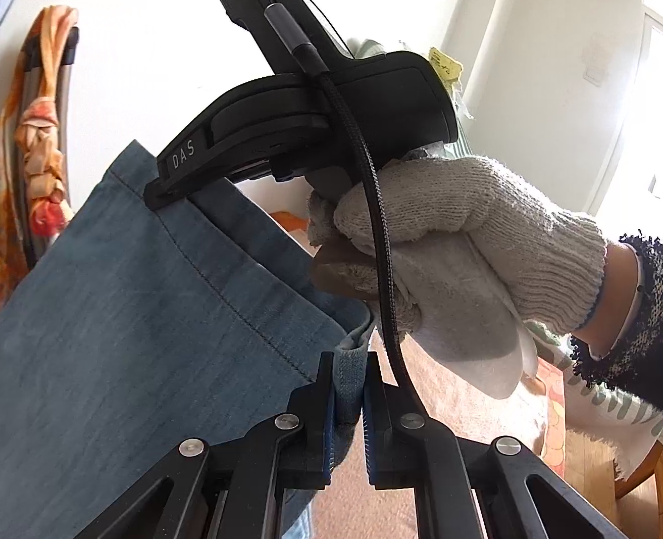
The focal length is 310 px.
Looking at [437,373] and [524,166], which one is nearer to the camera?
[437,373]

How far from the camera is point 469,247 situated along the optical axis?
0.113 meters

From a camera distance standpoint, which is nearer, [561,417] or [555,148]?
[561,417]

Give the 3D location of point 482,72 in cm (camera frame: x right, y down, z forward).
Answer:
(61.8, -83.8, 100.3)

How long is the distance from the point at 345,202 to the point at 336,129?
0.110 ft

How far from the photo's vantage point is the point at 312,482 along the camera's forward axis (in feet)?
0.190

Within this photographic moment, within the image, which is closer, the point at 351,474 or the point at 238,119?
the point at 238,119

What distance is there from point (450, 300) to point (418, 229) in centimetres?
3.1

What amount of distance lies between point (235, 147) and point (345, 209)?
0.049 meters

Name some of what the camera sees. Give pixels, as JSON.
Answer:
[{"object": "blue denim pants", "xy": [118, 329]}, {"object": "wooden chair", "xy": [662, 490]}]

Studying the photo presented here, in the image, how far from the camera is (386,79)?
88mm

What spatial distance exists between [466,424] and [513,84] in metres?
1.343

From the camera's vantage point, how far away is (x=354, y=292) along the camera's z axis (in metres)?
0.134

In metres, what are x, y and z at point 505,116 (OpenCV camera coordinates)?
(0.737, -0.669, 1.074)

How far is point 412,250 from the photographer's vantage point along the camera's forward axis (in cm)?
11.5

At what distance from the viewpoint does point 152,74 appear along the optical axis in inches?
12.10

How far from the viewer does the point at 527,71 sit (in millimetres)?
932

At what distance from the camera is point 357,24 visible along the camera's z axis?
1.766ft
